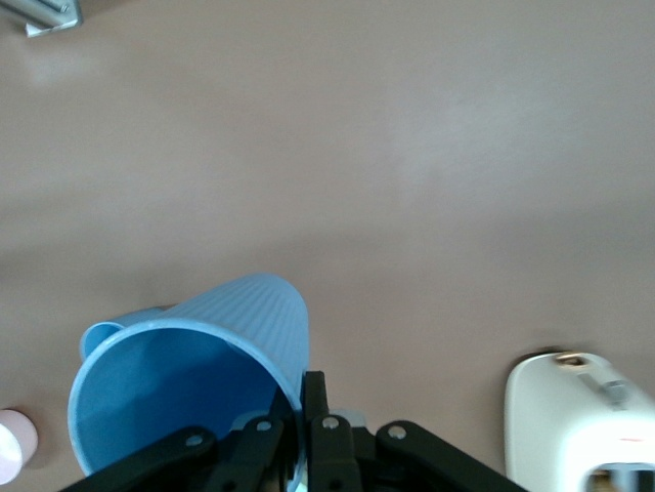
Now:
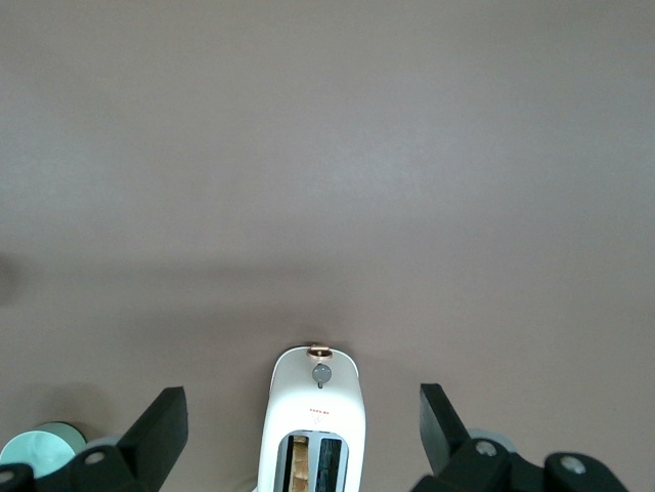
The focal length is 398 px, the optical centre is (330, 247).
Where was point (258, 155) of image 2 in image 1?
[457, 147]
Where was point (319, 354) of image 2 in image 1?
[574, 362]
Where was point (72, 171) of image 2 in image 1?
[257, 206]
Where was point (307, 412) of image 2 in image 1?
[616, 442]
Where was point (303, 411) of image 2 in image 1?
[610, 441]
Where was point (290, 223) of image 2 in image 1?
[504, 218]
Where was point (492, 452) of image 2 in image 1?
on the gripper
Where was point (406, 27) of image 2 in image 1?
out of view
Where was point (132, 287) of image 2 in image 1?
[337, 316]
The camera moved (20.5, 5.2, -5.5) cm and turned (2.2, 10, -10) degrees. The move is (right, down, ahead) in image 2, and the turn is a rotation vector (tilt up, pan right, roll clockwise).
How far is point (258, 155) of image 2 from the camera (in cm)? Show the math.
Match in image 1: (457, 147)
Lens distortion: small
Corrected for the turn = (457, 147) rotated by (-2.2, -10, 10) degrees = (397, 183)
Shift in x = 397 - 258 = 139 px
Pixels from centre = 397 - 330 = 67 px
Depth = (focal length * move right - pixels from centre * move ahead) / shift = (398 * 20.5 - 67 * (-5.5)) / 139 = (8159 - (-368.5)) / 139 = 8527.5 / 139 = 61.3 cm
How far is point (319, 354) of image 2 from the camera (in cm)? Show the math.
Match in image 1: (574, 362)
Lens distortion: small
Corrected for the turn = (574, 362) rotated by (-2.2, -10, 10) degrees = (467, 401)
Shift in x = 467 - 319 = 148 px
Pixels from centre = 467 - 330 = 137 px
Depth = (focal length * move right - pixels from centre * move ahead) / shift = (398 * 20.5 - 137 * (-5.5)) / 148 = (8159 - (-753.5)) / 148 = 8912.5 / 148 = 60.2 cm
